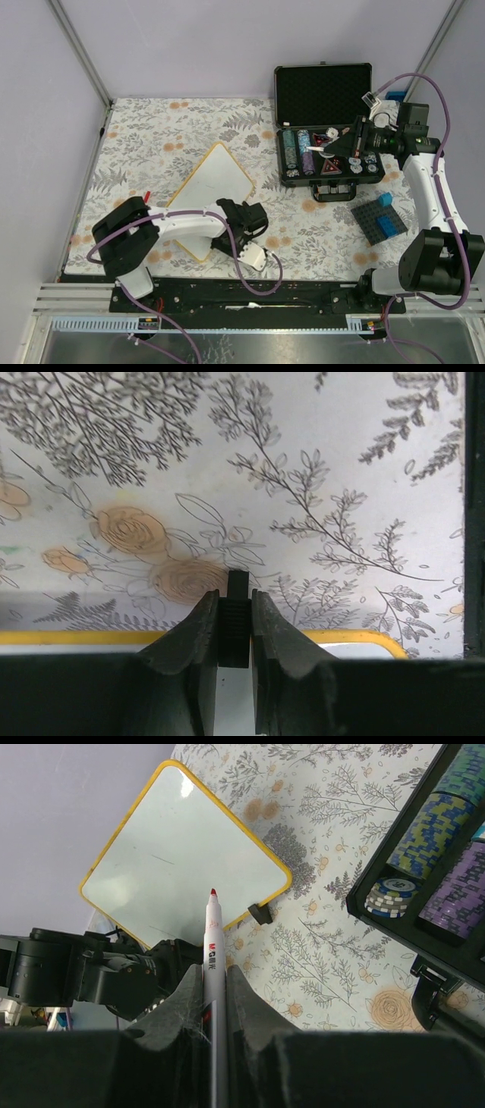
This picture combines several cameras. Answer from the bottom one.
Query: How far is pixel (331, 991) from where the picture was taken? Answer in inches.
Result: 15.5 in.
Query: How far is the uncapped red marker at (212, 930) from where the picture was taken? Answer in inches.
Result: 6.2 in.
Query: How far is pixel (54, 914) from where the picture was taken? Answer in inches.
Result: 35.3 in.
Query: How far is pixel (271, 962) from where the picture was taken? Answer in inches.
Result: 18.2 in.
Query: How far is pixel (77, 943) from where the picture was taken? Answer in inches.
Result: 14.3 in.
Query: How far is pixel (180, 866) from where the picture was taken? Answer in inches.
Result: 17.5 in.
